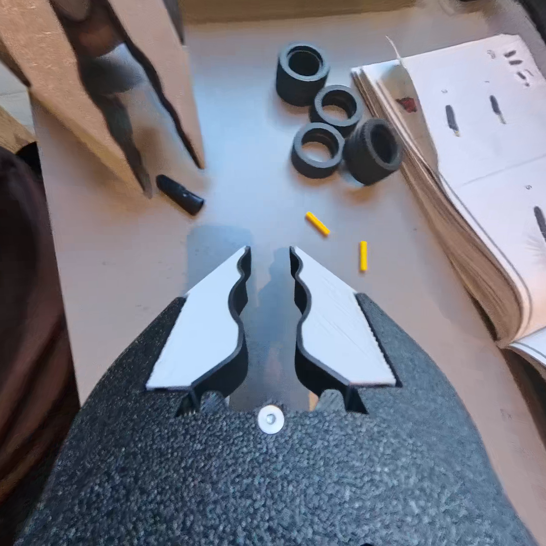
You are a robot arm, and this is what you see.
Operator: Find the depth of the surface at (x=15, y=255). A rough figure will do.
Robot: 0.15 metres
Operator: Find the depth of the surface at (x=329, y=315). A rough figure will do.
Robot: 0.09 metres
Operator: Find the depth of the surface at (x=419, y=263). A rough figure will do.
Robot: 0.18 metres
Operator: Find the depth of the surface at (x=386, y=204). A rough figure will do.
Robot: 0.19 metres
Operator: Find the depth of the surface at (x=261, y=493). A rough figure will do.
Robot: 0.04 metres
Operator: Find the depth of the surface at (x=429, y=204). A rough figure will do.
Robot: 0.19 metres
